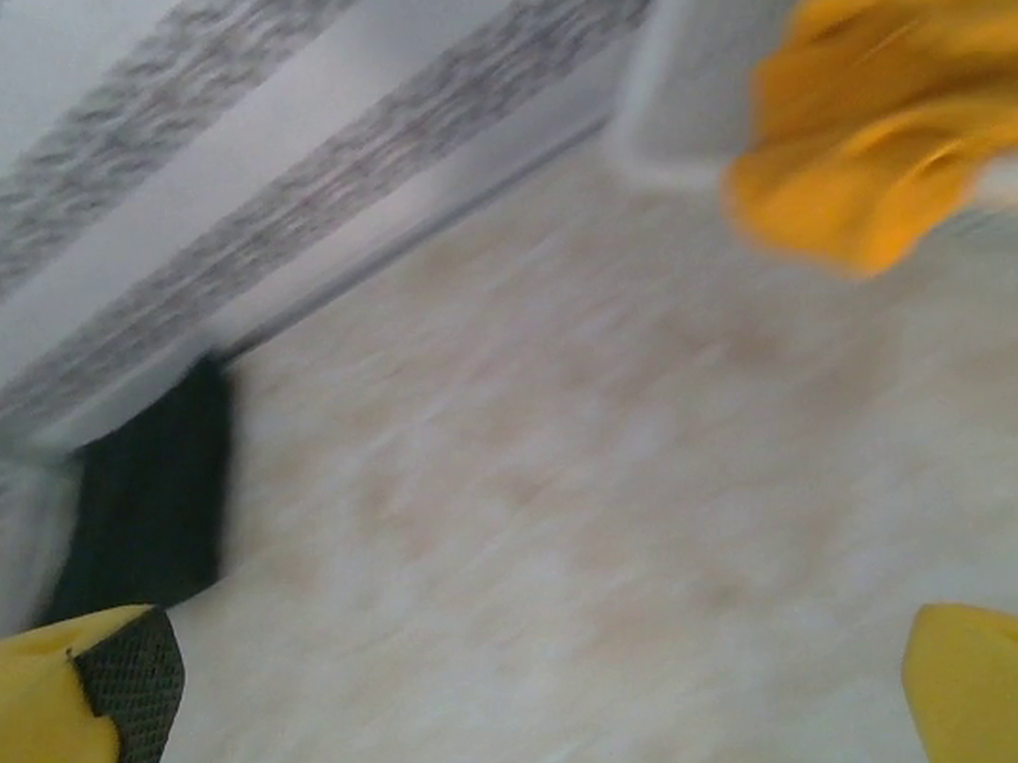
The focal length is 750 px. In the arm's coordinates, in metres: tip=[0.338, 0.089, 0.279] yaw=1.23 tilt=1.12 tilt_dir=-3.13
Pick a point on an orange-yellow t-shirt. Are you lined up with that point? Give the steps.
Orange-yellow t-shirt: pixel (926, 78)
Spot straight below the gripper: (952, 753)
Error right in the picture ≈ 0.072 m (measured parallel to the ground, though from here the point appears left of the landing spot)
Error up in the picture ≈ 0.225 m
Picture right, in the arm's axes = (cos(yaw), sin(yaw)) = (cos(1.23), sin(1.23)) = (0.334, 0.942)
Picture up, in the arm's axes = (-sin(yaw), cos(yaw)) = (-0.942, 0.334)
Move = error right × picture right + error up × picture up = 0.072 × (0.334, 0.942) + 0.225 × (-0.942, 0.334) = (-0.188, 0.143) m
Goal = tip + move = (0.338, 0.089) + (-0.188, 0.143) = (0.150, 0.232) m
Distance to move = √((-0.188)² + 0.143²) = 0.236 m
Lined up (within 0.02 m)? 0.236 ≥ 0.02, so no
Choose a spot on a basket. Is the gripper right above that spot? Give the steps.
Basket: pixel (689, 52)
Spot straight below the gripper: (952, 753)
Error right in the picture ≈ -0.023 m
Error up in the picture ≈ 0.338 m
Picture right, in the arm's axes = (cos(yaw), sin(yaw)) = (cos(1.23), sin(1.23)) = (0.334, 0.942)
Picture up, in the arm's axes = (-sin(yaw), cos(yaw)) = (-0.942, 0.334)
Move = error right × picture right + error up × picture up = -0.023 × (0.334, 0.942) + 0.338 × (-0.942, 0.334) = (-0.326, 0.091) m
Goal = tip + move = (0.338, 0.089) + (-0.326, 0.091) = (0.012, 0.180) m
Distance to move = √((-0.326)² + 0.091²) = 0.338 m
Lined up (within 0.02 m)? 0.338 ≥ 0.02, so no
